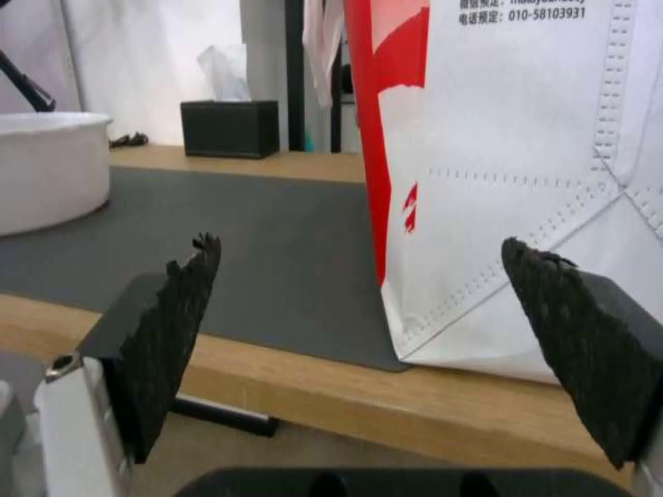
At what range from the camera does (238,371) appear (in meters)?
0.26

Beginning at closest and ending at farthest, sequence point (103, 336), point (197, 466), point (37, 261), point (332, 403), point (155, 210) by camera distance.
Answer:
point (103, 336) < point (332, 403) < point (37, 261) < point (155, 210) < point (197, 466)

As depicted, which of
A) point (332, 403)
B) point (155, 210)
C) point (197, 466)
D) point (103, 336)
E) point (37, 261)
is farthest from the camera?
point (197, 466)

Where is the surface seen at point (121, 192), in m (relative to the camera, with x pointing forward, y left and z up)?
(0.580, 0.367, 0.073)

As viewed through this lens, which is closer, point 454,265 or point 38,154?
point 454,265

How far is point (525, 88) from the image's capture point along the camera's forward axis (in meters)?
0.19

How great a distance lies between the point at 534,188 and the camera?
198mm

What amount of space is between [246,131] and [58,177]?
0.41 metres

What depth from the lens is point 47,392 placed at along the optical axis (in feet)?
0.22

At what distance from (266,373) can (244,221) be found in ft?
0.82

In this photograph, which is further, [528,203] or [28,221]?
[28,221]

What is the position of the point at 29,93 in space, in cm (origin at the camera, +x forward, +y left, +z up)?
(81.8, 74.7, 28.7)

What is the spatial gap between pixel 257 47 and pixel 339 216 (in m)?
0.63

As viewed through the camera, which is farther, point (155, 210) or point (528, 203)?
point (155, 210)

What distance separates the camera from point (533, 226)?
7.97 inches

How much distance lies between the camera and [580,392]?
9.0 centimetres

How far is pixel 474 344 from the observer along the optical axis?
23.2 centimetres

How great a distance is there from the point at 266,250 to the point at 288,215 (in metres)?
0.10

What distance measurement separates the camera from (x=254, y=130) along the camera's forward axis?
77.0cm

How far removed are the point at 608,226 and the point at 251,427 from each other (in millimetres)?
1196

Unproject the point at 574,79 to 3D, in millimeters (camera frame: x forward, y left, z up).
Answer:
(180, -131, 69)

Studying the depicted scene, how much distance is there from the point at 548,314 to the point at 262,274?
11.50 inches

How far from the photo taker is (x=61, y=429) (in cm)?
6.2
